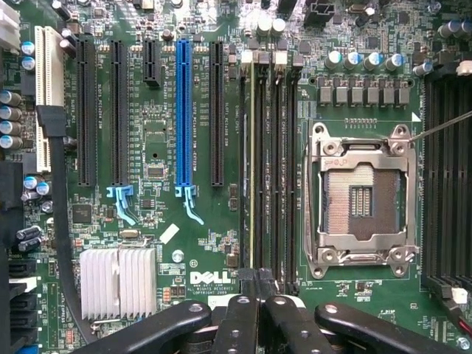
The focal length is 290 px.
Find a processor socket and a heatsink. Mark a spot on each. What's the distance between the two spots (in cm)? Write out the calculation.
Processor socket: at (359, 184), depth ≈ 19.1 cm
Heatsink: at (116, 276), depth ≈ 18.1 cm
Gap across the image ≈ 16.7 cm
Depth gap = 19.1 - 18.1 = 1.0 cm
Distance = sqrt(gap across the image^2 + depth gap^2) = sqrt(16.7^2 + 1.0^2) = 16.7 cm
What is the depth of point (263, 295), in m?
0.12
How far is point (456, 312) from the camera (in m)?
0.18
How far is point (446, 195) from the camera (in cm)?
19.4
